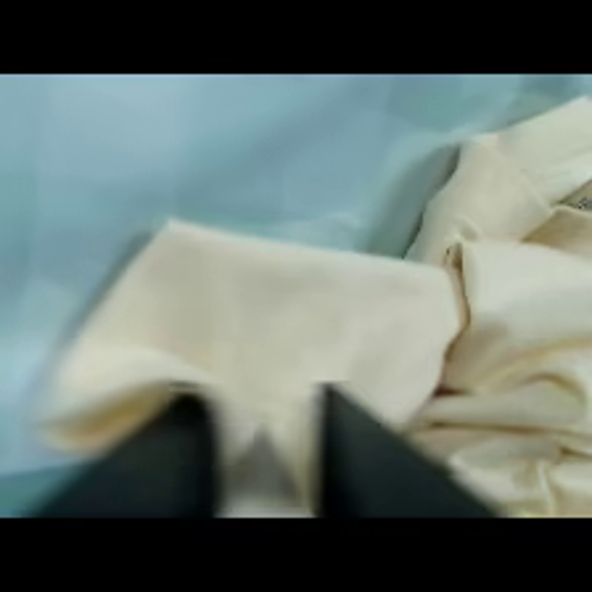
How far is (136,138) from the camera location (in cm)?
16.6

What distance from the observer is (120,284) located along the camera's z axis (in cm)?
17.2

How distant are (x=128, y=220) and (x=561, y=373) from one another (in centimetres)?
12.9

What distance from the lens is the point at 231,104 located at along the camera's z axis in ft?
0.598

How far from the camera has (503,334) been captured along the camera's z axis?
197 millimetres

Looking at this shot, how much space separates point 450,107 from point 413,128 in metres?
0.022

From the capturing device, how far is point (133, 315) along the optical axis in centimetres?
17.0

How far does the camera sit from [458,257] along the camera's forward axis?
0.221 metres

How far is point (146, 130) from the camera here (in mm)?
168

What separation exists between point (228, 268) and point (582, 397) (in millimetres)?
104

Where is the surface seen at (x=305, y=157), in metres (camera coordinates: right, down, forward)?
(0.009, -0.048, 0.205)

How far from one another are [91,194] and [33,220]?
0.016 m

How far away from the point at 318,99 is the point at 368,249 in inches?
2.38

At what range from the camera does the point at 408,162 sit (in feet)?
0.778

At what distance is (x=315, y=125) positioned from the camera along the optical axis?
0.204 metres

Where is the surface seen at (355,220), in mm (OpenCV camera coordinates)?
(28, -31, 227)

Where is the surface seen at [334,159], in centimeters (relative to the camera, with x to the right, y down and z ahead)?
(2.0, -4.9, 21.3)

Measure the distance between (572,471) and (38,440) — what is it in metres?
0.146
